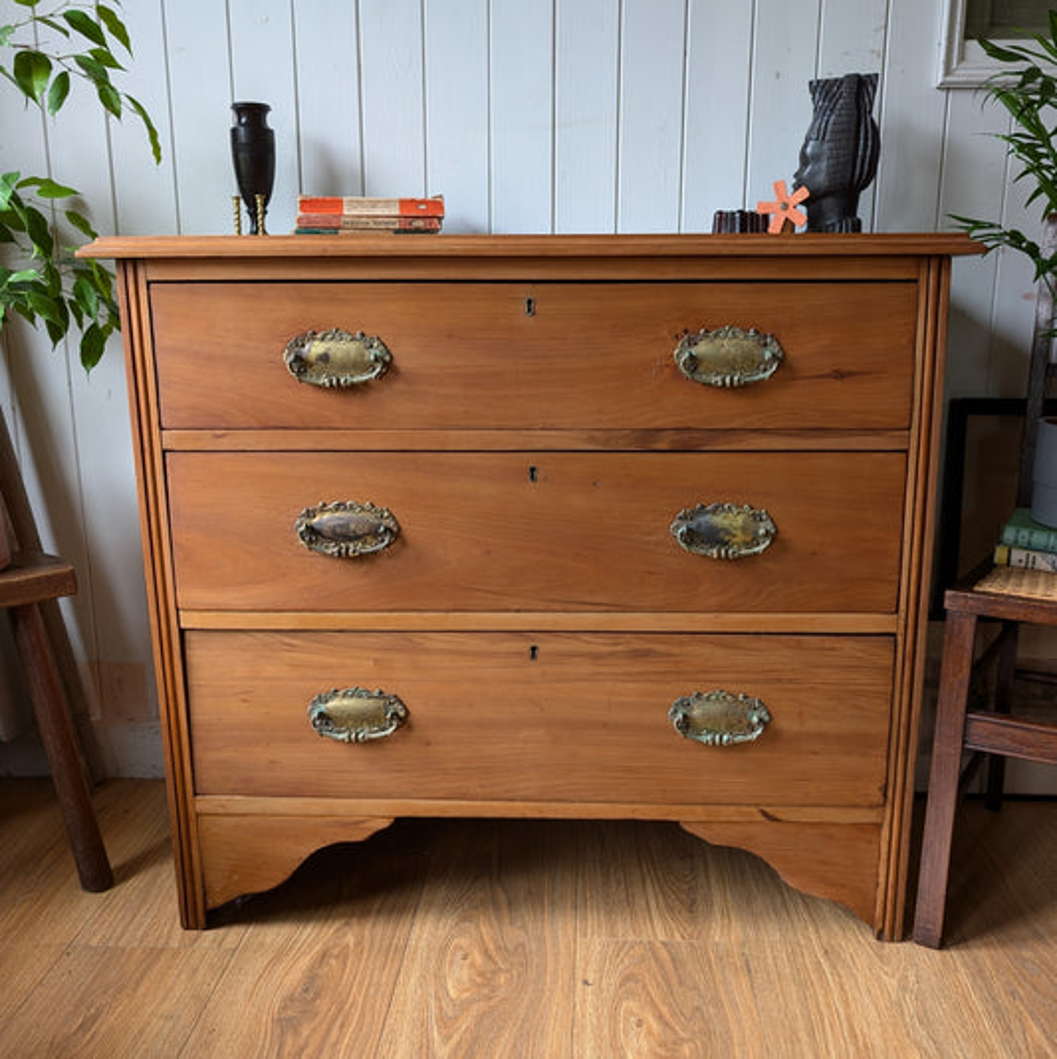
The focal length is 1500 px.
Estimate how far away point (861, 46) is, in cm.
199.5
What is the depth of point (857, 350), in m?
1.67
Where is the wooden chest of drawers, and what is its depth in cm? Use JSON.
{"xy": [540, 540], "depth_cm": 172.0}
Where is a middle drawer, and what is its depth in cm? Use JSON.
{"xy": [536, 530], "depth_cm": 171.7}
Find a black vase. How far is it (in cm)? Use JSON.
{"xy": [254, 159], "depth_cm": 192.4}
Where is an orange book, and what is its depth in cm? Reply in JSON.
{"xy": [369, 205], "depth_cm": 183.2}
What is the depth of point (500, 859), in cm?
201.4
